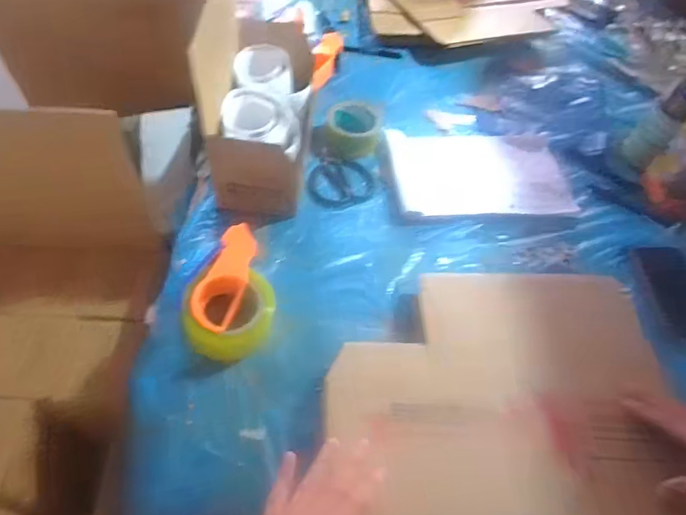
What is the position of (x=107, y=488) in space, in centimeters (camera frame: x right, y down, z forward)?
(-28.7, 28.1, 55.8)

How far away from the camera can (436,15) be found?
110.0cm

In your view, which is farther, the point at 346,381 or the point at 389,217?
the point at 389,217

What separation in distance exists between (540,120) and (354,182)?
43.4 centimetres

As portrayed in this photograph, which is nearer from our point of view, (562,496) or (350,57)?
(562,496)

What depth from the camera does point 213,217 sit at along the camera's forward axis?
2.367 ft

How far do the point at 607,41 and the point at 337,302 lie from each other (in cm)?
96.1

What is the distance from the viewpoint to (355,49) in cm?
105.8

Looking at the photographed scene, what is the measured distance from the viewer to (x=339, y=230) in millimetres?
735

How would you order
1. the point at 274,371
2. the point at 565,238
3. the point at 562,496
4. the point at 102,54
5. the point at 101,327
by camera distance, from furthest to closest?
the point at 102,54
the point at 565,238
the point at 101,327
the point at 274,371
the point at 562,496

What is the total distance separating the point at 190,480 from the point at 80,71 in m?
0.921

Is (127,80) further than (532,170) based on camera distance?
Yes

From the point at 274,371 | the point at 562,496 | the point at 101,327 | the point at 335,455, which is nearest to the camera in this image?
the point at 335,455

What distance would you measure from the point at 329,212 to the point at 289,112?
159 mm

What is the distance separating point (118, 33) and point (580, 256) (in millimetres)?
996

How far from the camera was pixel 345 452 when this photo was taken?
1.463 ft

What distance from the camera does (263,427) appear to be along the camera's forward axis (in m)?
0.556

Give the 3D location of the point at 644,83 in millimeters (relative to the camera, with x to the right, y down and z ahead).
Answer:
(580, -335, 1004)

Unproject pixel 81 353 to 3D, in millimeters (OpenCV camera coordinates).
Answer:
(-378, 139, 667)

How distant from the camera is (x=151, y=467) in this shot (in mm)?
529

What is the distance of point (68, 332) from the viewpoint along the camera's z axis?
699mm

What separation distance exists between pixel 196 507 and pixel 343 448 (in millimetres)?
207

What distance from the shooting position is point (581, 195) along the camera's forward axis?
0.825 meters
